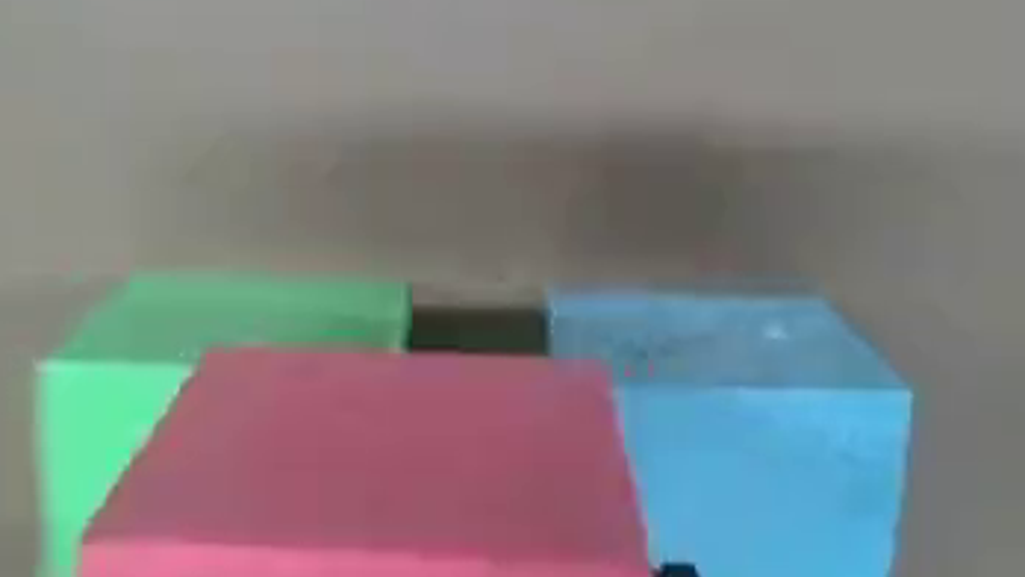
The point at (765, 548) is 0.056 m above the table.
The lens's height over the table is 0.248 m.
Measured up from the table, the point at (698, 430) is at 0.057 m.
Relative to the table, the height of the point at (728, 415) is 0.057 m.
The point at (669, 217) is 0.000 m above the table.
